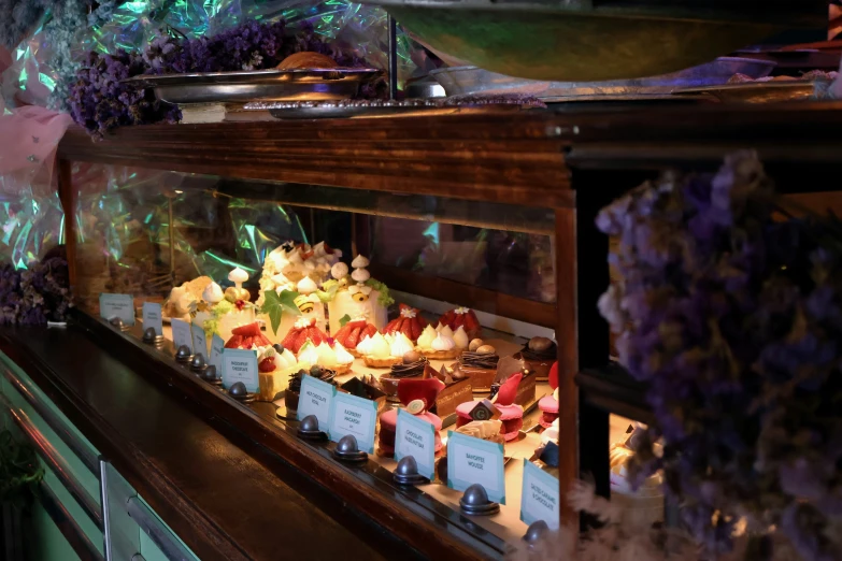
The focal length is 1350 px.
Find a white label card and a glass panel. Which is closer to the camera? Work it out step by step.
White label card: pixel (475, 465), depth ≈ 152.6 cm
Glass panel: pixel (344, 302), depth ≈ 222.8 cm
Compare the depths: 152.6 < 222.8
Closer to the camera: white label card
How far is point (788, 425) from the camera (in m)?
1.068
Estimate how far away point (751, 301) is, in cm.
107.1
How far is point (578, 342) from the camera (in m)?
1.273
